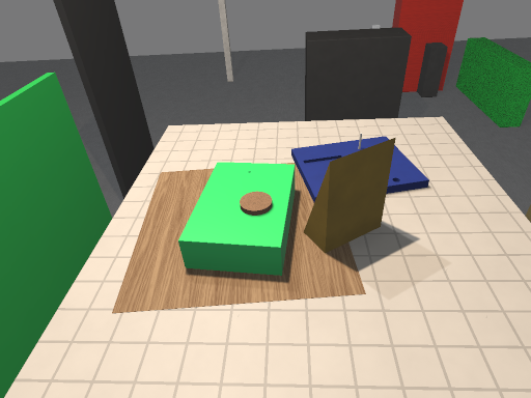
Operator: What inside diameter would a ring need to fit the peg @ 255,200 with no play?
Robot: 51 millimeters
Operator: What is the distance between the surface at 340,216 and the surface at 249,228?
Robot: 135 millimeters
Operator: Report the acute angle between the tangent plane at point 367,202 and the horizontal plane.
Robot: 90 deg
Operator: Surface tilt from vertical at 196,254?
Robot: 0 deg
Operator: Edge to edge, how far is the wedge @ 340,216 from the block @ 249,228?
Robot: 24 millimeters
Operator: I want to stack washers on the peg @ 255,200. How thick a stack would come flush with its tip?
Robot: 9 millimeters
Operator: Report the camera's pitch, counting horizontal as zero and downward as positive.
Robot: 36 deg
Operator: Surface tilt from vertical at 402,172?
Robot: 90 deg
